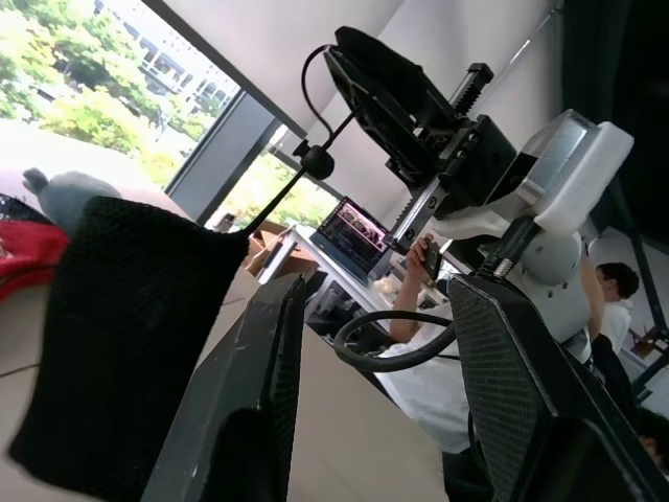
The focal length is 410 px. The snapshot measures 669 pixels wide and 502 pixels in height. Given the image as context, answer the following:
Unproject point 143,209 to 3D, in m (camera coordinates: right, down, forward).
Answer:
(-0.053, -0.012, 0.115)

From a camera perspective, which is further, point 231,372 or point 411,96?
point 411,96

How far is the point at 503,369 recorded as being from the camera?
0.234 feet

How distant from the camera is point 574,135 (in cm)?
15.0

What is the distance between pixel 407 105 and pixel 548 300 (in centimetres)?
13.0

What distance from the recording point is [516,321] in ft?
0.24

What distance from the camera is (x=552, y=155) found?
153mm

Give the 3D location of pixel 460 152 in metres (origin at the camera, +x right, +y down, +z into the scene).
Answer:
(0.056, -0.045, 0.182)

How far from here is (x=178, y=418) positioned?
64 millimetres

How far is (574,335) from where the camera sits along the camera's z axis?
251mm

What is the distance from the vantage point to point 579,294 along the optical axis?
0.767ft

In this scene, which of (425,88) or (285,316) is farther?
(425,88)

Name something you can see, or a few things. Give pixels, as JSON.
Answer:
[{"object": "pouch", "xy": [124, 344]}, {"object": "laptop", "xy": [355, 229]}, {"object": "person", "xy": [616, 282]}]

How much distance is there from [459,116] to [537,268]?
8.3 cm

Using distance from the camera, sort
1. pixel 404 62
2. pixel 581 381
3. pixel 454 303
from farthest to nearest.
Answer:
pixel 404 62 → pixel 454 303 → pixel 581 381

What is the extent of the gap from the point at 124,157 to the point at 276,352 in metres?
0.90

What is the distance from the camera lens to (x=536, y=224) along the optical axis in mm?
162

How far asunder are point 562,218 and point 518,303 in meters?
0.09
